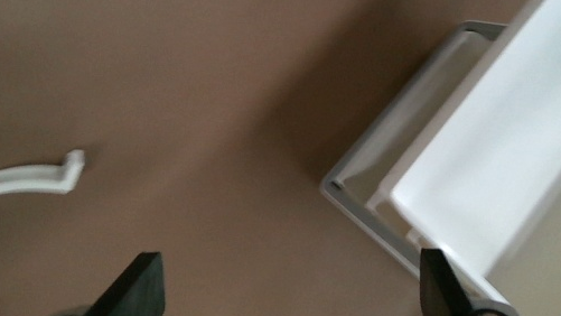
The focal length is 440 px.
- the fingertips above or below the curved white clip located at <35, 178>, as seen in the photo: below
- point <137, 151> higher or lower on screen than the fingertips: higher
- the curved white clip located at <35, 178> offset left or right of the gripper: left by 21 centimeters
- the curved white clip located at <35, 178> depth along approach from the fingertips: 16 centimeters
